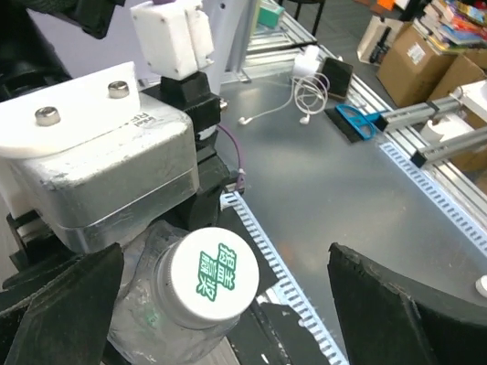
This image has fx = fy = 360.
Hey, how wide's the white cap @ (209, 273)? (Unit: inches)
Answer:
1.2 inches.
